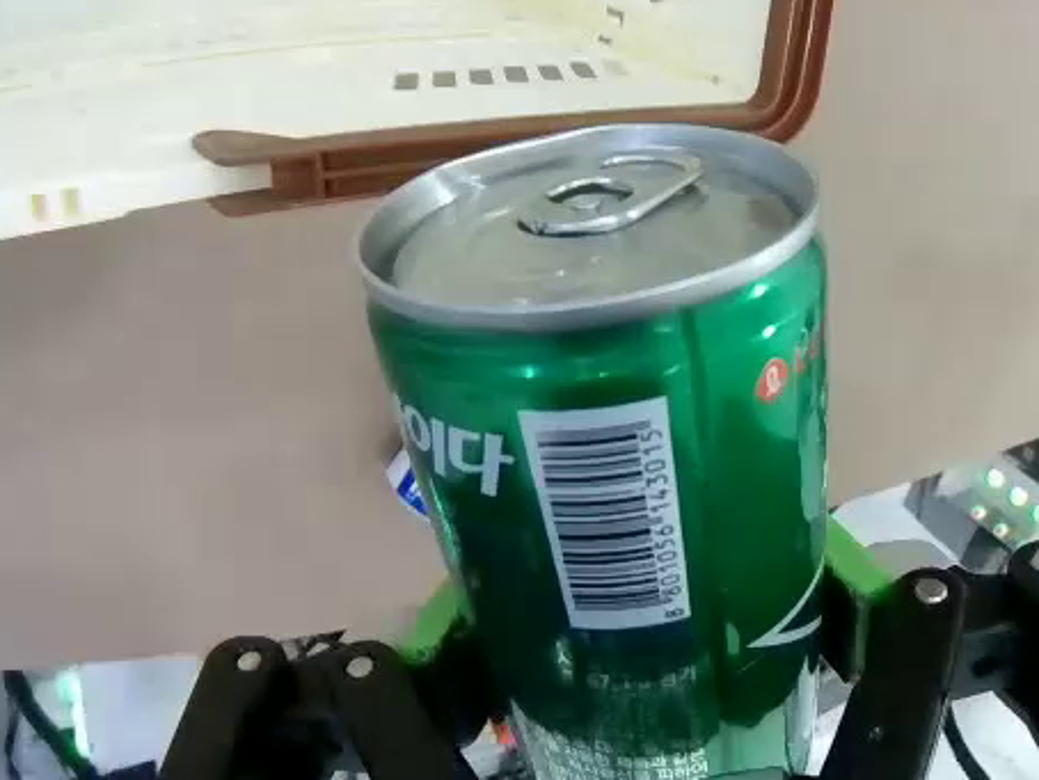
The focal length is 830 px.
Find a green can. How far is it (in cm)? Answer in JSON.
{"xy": [596, 300], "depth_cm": 8.2}
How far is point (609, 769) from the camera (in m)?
0.107
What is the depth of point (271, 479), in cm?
43.0
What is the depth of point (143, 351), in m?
0.362
